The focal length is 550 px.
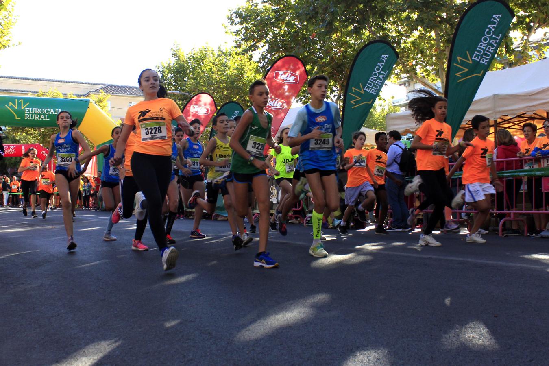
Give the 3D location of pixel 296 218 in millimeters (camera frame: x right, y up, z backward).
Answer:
(589, -946, -14602)

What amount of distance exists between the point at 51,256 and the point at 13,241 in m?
2.68

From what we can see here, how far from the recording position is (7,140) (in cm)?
7006

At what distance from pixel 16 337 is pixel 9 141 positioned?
7515 cm

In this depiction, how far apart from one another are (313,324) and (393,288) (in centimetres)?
122

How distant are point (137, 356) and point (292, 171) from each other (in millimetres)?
8272

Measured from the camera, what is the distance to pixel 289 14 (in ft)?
77.3

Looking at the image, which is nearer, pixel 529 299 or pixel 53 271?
pixel 529 299

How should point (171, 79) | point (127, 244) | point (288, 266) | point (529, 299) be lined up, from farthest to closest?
point (171, 79)
point (127, 244)
point (288, 266)
point (529, 299)

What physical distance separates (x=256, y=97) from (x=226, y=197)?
7.77ft

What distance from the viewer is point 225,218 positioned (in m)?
16.8

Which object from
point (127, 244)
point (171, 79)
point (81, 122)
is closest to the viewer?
point (127, 244)

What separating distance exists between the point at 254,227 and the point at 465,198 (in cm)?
353

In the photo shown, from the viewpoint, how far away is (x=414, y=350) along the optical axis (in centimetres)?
274

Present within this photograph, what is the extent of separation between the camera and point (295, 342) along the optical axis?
115 inches

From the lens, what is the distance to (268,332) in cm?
311

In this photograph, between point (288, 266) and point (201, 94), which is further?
point (201, 94)

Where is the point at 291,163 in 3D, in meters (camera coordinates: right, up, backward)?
(0.34, 0.38, -10.94)

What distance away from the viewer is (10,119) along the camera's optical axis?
798 inches

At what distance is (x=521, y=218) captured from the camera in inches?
375

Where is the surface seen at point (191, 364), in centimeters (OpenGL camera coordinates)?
(-40, -88, -264)

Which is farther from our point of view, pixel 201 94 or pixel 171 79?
pixel 171 79

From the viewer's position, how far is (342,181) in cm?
1266
